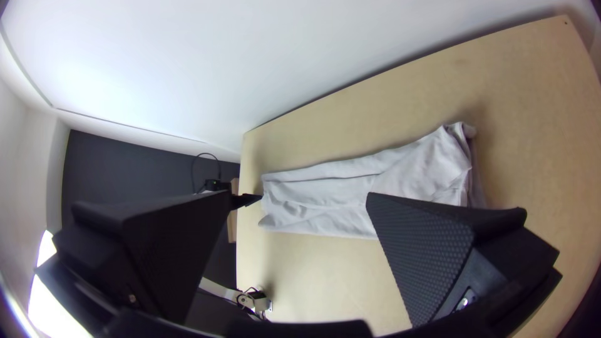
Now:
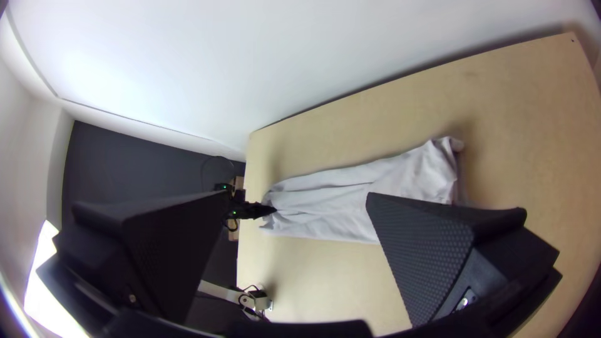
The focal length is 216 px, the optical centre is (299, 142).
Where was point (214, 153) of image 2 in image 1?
[208, 156]
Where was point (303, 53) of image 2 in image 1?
[288, 50]
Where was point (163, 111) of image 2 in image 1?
[156, 115]
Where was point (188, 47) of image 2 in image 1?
[174, 51]
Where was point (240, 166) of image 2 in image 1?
[234, 167]
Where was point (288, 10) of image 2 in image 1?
[269, 7]
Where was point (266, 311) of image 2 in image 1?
[266, 312]
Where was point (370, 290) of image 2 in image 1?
[367, 288]
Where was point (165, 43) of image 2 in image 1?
[152, 48]
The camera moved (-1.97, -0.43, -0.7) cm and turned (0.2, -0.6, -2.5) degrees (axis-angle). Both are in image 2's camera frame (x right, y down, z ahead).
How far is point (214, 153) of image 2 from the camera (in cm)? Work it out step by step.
In image 1: (208, 156)
Lens distortion: small
Corrected for the turn = (208, 156) rotated by (-0.2, 0.6, 2.5) degrees = (210, 153)
Disparity in x = 210 - 214 = -4 px, too small to triangulate
Estimated depth ≈ 172.1 cm
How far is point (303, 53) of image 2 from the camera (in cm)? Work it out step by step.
In image 1: (288, 50)
Lens distortion: too large to triangulate
Estimated depth ≈ 44.7 cm
